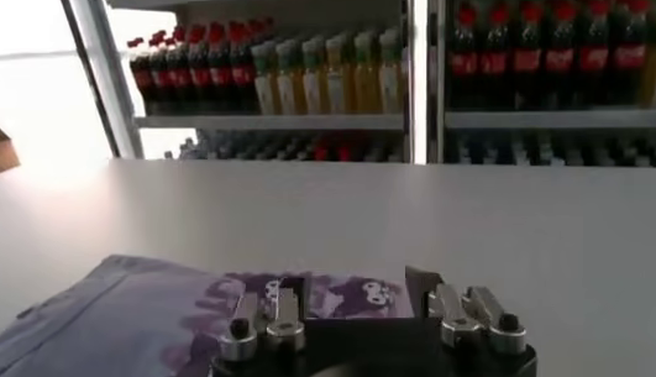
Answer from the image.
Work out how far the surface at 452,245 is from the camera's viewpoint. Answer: 38.4 cm.
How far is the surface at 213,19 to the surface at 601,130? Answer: 133.0 cm.
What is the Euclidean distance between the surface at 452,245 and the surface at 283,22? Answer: 121.0 cm.
